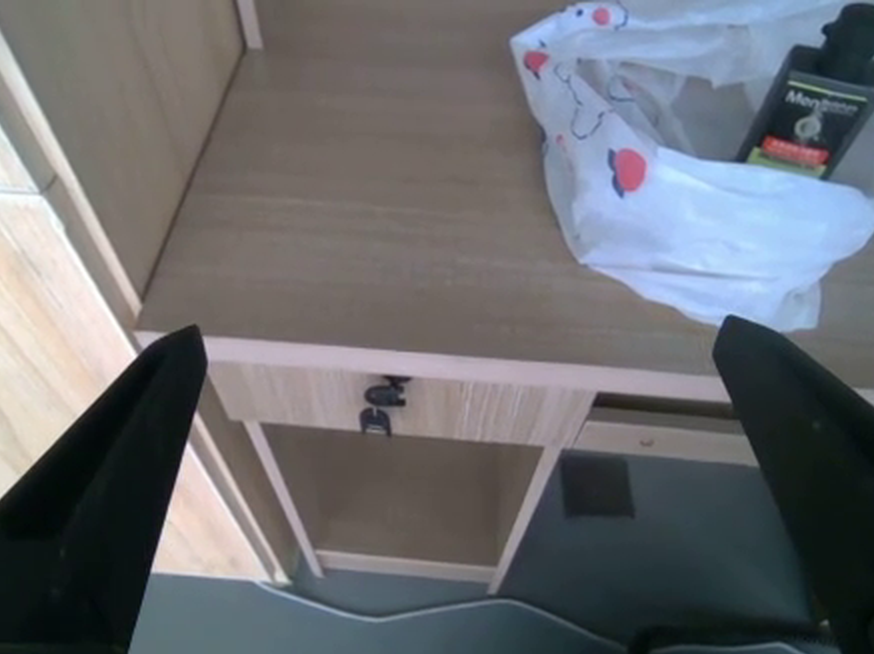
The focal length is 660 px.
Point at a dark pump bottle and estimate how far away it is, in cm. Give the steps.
Position in the image: (825, 93)
Endpoints: (783, 69), (869, 116)
Size in pixels = sqrt((869 - 783)**2 + (116 - 69)**2) = 98 px
Real size ~ 6.3 cm
Distance from the camera = focal length * real size / size in pixels = 660 * 6.3 / 98 = 42.4 cm
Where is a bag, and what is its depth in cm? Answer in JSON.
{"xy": [723, 233], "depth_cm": 38.2}
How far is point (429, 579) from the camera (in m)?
1.024
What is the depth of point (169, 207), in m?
0.472
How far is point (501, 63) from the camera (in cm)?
58.6
